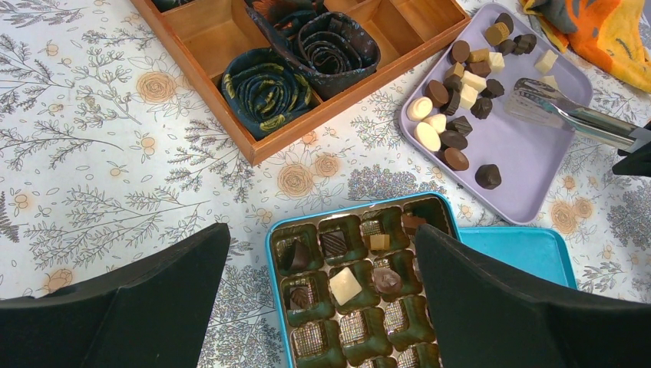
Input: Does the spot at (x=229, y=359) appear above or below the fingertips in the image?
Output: In the image, the spot at (x=229, y=359) is below the fingertips.
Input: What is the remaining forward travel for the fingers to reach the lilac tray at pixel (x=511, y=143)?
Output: 10.0 inches in the pointing direction.
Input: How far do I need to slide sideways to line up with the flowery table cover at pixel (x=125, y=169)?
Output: It comes to 7.8 inches left.
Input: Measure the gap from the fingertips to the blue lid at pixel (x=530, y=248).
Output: It measures 14.5 inches.
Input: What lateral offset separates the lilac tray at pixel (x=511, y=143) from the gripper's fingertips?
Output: It comes to 10.0 inches right.
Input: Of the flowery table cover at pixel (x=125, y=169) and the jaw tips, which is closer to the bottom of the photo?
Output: The jaw tips are nearer the bottom of the photo than the flowery table cover at pixel (x=125, y=169).
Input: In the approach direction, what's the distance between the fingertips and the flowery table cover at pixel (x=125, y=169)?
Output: About 5.5 inches, forward only.
